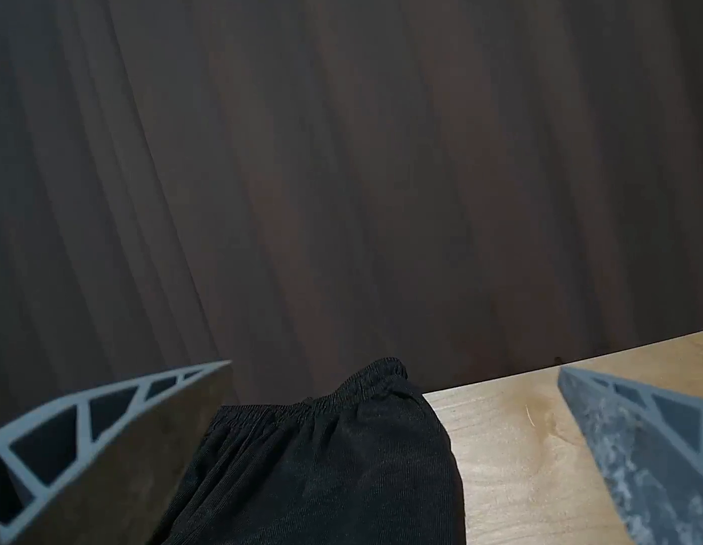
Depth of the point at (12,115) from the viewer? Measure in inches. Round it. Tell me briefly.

Roughly 50 inches from the viewpoint.

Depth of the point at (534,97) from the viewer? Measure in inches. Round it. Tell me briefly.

Roughly 38 inches from the viewpoint.

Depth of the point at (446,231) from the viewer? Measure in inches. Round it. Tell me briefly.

Roughly 44 inches from the viewpoint.

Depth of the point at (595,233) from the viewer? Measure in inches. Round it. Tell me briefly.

Roughly 40 inches from the viewpoint.

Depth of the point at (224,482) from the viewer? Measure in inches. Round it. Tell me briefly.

Roughly 18 inches from the viewpoint.

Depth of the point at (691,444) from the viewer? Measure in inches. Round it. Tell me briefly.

Roughly 3 inches from the viewpoint.

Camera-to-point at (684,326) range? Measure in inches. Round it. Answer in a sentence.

It's about 40 inches away.

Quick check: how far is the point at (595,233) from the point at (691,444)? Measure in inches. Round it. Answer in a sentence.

My estimate is 42 inches.

